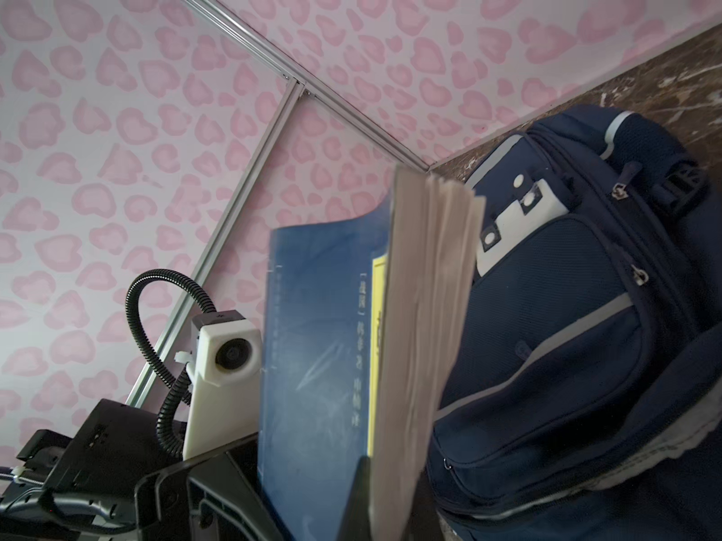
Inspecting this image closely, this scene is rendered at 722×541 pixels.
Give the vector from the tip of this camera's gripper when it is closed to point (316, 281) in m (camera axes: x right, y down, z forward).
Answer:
(-0.023, -0.047, 0.023)

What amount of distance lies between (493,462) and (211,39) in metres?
0.932

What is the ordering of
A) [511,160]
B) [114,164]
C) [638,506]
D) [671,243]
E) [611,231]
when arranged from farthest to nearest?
[114,164], [511,160], [611,231], [671,243], [638,506]

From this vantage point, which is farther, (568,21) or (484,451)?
(568,21)

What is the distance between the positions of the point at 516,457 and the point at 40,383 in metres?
0.885

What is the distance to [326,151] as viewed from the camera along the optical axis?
0.828m

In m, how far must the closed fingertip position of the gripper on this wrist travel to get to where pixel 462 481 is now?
0.255

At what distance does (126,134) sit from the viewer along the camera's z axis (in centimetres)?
69.7

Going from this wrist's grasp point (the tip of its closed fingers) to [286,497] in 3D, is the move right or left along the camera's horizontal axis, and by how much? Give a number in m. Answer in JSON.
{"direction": "left", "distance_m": 0.036}

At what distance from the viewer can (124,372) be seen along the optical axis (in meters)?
0.712

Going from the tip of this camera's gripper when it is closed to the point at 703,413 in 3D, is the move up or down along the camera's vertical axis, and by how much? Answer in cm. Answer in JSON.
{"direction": "down", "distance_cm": 2.2}

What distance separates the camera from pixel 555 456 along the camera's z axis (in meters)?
0.202

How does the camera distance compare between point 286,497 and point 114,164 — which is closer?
point 286,497

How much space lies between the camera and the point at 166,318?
29.20 inches

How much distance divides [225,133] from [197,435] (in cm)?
72.6

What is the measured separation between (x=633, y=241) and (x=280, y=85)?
0.812m

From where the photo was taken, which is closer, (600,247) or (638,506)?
(638,506)

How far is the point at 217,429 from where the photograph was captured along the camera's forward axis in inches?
7.78

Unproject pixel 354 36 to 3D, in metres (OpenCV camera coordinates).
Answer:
(-0.010, -0.434, 0.606)

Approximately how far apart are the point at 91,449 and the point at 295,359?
0.198 meters

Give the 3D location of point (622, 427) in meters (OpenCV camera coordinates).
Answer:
(0.155, 0.087, 0.166)

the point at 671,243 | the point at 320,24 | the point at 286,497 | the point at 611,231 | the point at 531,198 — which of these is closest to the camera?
the point at 286,497

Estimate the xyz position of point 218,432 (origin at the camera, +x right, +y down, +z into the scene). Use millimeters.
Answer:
(-88, 95, 198)

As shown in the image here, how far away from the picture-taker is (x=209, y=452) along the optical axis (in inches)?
7.52

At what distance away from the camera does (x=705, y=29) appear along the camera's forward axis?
299 millimetres

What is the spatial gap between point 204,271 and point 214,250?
0.049m

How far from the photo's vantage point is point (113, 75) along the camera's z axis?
684 mm
